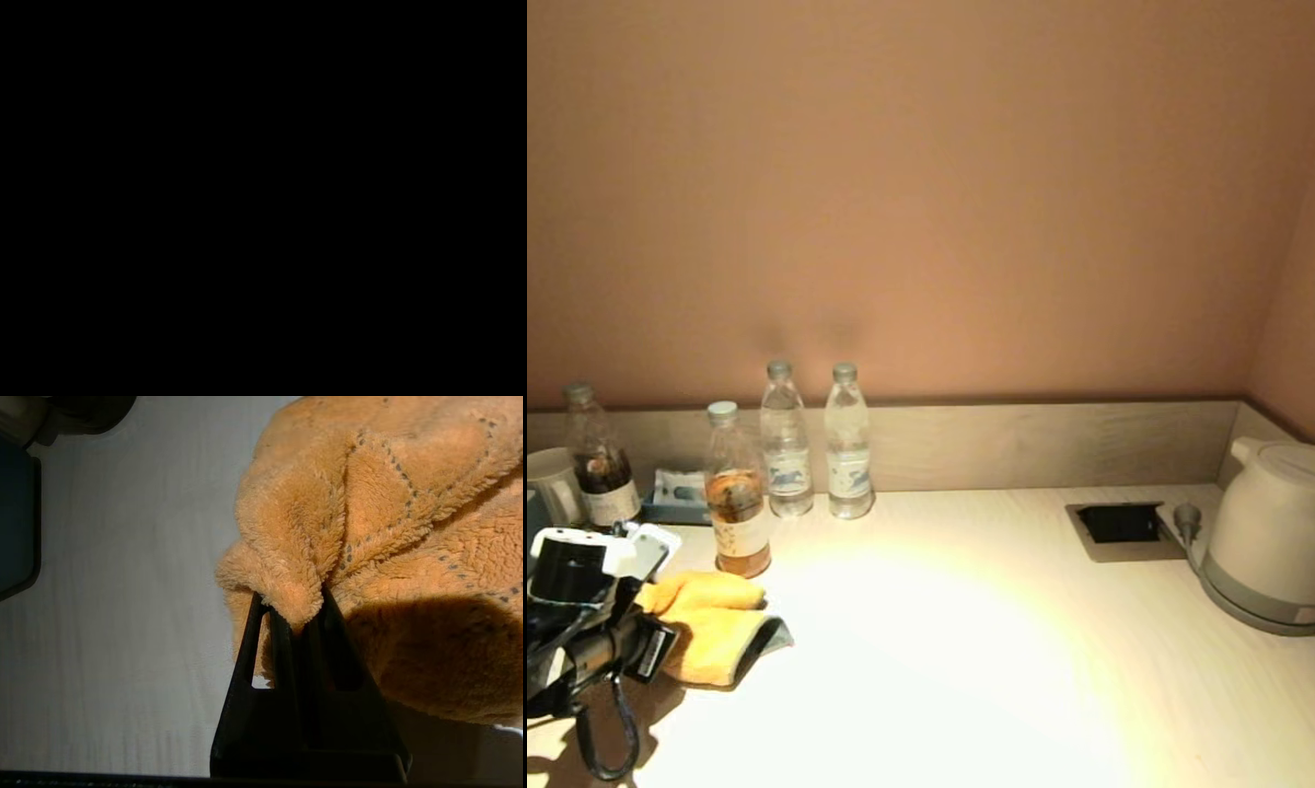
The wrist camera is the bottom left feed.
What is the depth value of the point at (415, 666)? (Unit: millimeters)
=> 125 mm
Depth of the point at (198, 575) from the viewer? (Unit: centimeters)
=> 20.3 cm
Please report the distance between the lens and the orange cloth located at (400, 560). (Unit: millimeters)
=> 128 mm
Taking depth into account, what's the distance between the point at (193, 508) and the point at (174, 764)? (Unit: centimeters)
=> 14.6 cm
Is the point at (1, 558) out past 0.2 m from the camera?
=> Yes
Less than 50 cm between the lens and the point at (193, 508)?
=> Yes
